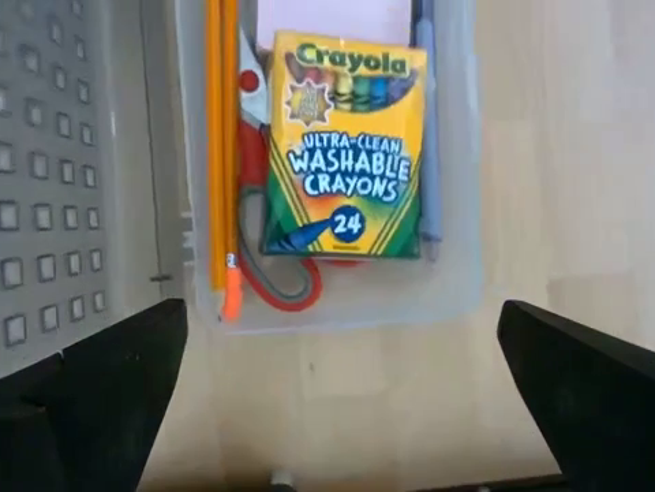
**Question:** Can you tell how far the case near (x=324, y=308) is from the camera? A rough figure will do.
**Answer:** 24cm.

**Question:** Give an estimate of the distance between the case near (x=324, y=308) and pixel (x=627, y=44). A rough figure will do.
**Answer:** 22cm.

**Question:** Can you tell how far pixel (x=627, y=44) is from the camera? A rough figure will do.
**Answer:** 25cm.

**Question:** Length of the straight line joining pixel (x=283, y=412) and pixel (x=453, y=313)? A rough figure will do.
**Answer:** 11cm.

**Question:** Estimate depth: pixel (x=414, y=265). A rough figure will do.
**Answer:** 24cm.

